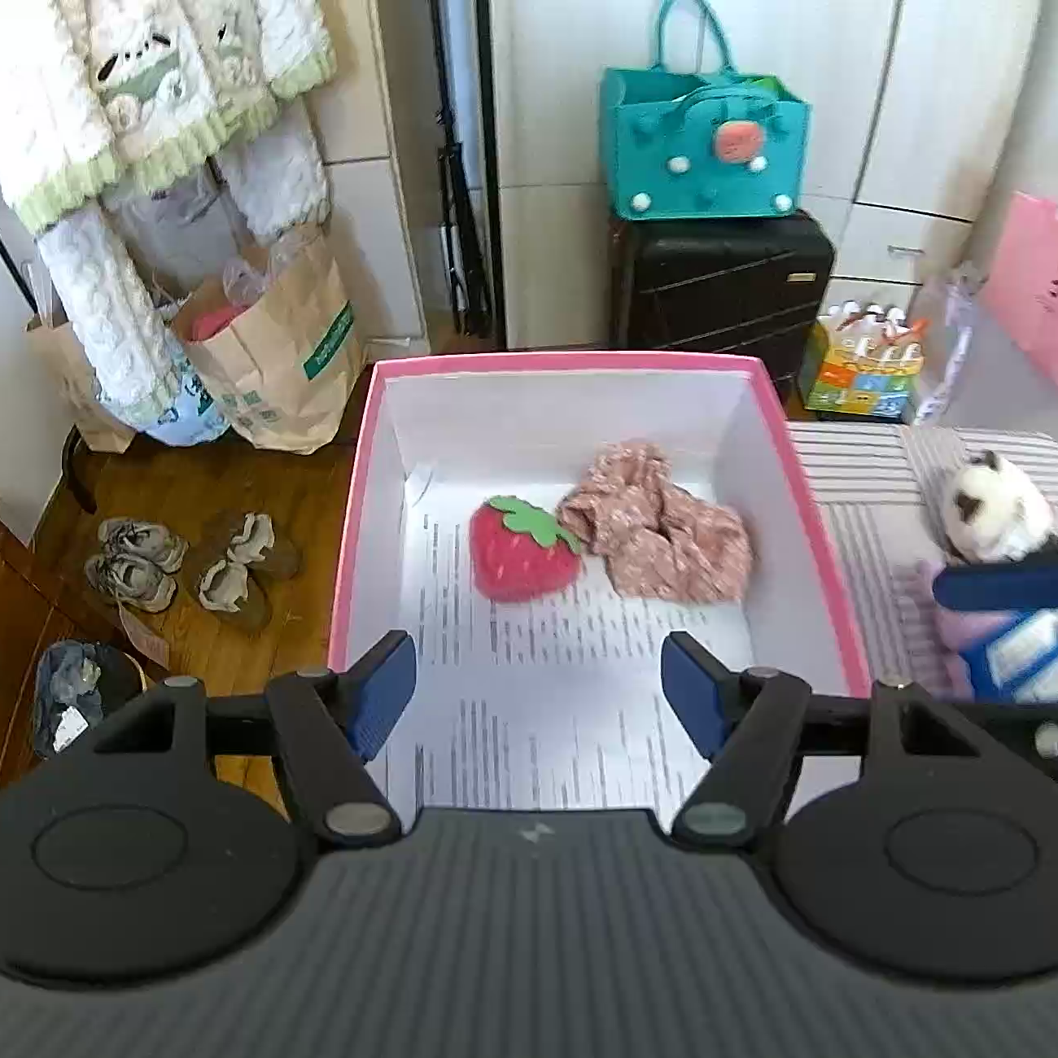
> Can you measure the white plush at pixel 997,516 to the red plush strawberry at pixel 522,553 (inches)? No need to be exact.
12 in
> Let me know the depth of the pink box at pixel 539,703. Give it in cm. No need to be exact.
31 cm
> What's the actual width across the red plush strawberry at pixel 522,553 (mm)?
60 mm
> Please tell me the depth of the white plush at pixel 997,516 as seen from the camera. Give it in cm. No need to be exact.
31 cm
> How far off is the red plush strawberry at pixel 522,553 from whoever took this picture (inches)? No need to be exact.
13 in
